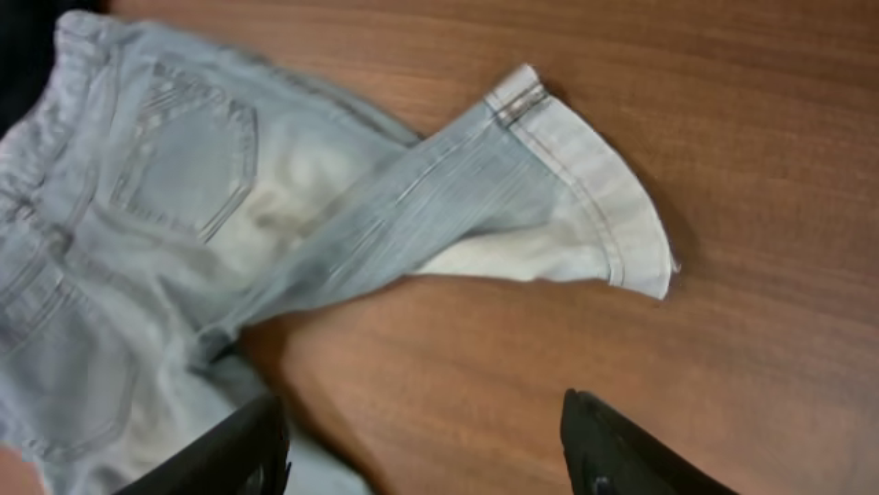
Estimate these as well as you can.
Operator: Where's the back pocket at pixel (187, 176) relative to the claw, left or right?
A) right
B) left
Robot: B) left
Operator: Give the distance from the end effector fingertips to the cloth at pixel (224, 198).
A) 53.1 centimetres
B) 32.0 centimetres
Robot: B) 32.0 centimetres
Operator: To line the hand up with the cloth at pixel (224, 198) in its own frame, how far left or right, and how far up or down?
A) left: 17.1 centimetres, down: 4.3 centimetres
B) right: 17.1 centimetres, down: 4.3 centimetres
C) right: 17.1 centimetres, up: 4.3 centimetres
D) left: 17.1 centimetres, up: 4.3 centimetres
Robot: A) left: 17.1 centimetres, down: 4.3 centimetres
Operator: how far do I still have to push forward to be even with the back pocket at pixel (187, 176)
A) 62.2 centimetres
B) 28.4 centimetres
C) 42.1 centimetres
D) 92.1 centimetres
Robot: B) 28.4 centimetres
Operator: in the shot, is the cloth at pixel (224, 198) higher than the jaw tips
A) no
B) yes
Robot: B) yes
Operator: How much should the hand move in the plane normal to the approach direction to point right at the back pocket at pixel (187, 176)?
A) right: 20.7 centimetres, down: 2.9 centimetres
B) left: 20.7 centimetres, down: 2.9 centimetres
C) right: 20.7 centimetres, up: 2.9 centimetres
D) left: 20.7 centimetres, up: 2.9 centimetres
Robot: B) left: 20.7 centimetres, down: 2.9 centimetres
